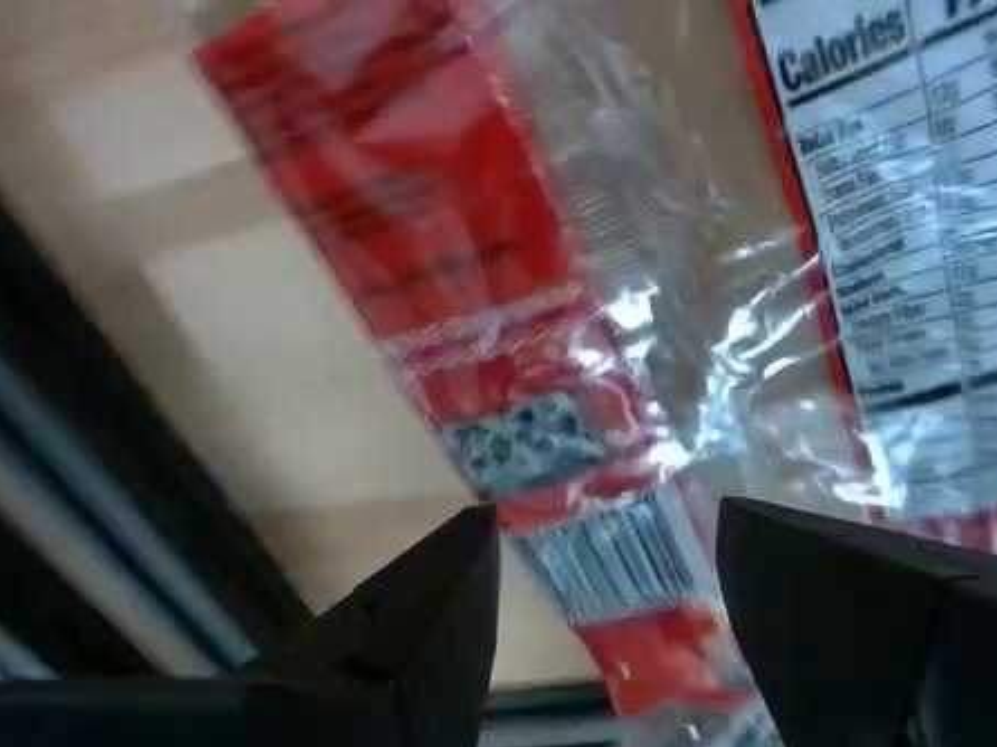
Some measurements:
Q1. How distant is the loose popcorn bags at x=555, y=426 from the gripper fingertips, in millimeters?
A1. Around 71 millimeters.

